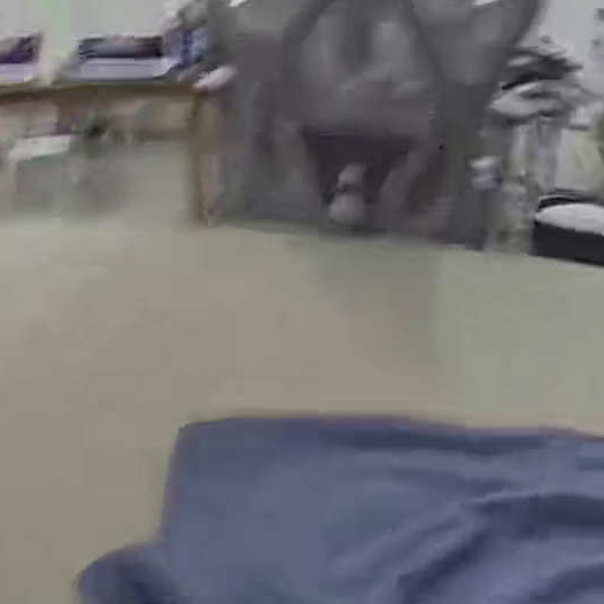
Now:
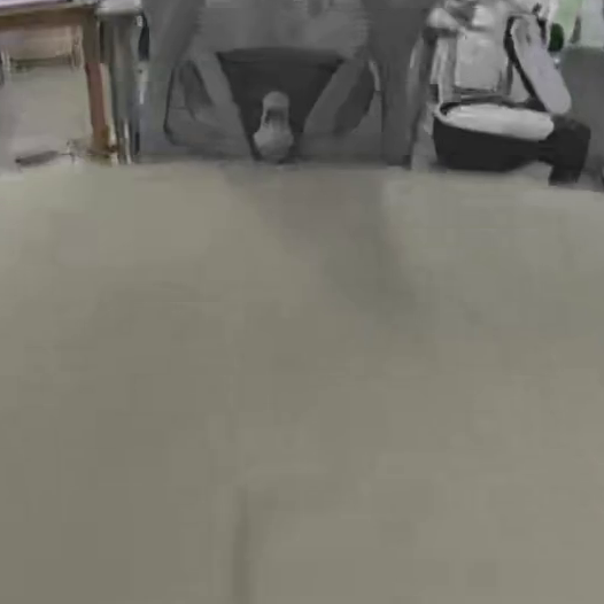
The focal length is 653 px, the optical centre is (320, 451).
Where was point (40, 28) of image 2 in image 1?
[157, 101]
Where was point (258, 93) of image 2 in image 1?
[337, 166]
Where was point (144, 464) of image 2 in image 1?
[147, 460]
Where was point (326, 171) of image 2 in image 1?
[396, 244]
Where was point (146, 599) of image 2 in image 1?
hidden
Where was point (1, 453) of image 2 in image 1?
[27, 437]
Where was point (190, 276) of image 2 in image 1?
[237, 319]
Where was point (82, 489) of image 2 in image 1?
[86, 473]
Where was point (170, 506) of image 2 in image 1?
[159, 495]
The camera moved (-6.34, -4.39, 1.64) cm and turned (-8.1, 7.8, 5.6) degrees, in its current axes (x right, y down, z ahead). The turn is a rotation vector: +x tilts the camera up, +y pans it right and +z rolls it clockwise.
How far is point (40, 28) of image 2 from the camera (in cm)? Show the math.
In image 1: (157, 101)
Lens distortion: too large to triangulate
Depth ≈ 134.5 cm
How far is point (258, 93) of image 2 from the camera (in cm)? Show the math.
In image 1: (337, 166)
Lens distortion: too large to triangulate
Depth ≈ 89.8 cm
